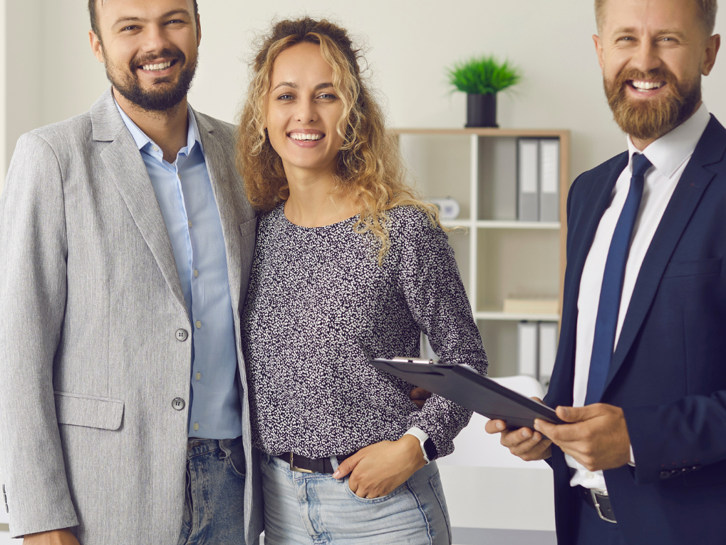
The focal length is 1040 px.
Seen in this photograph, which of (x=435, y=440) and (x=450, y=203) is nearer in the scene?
(x=435, y=440)

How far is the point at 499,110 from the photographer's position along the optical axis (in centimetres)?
512

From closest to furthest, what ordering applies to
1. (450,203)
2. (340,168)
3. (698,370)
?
1. (698,370)
2. (340,168)
3. (450,203)

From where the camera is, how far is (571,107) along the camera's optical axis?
508 cm

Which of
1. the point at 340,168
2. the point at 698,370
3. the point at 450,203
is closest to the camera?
the point at 698,370

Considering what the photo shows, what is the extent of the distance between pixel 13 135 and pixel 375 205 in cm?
361

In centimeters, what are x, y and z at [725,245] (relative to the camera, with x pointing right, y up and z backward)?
(46, 4, -140)

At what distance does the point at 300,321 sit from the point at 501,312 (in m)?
3.44

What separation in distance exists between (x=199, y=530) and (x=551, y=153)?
11.4 ft

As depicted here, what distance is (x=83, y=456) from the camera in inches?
60.6

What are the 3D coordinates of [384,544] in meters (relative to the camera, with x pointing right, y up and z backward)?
(0.03, -0.40, -1.56)

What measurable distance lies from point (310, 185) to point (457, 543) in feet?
2.70

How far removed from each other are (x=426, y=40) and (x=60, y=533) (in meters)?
3.97

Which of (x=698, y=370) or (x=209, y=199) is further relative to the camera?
(x=209, y=199)

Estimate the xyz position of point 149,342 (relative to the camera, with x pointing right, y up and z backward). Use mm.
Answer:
(-324, -107, -1564)

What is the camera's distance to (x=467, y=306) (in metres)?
1.68

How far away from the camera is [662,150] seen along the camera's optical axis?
5.01ft

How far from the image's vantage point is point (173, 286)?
5.20ft

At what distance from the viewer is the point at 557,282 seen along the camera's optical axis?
16.7 ft

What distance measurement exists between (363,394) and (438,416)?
0.39 feet

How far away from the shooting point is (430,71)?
201 inches

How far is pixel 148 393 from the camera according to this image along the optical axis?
5.10 ft

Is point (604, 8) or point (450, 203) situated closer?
point (604, 8)
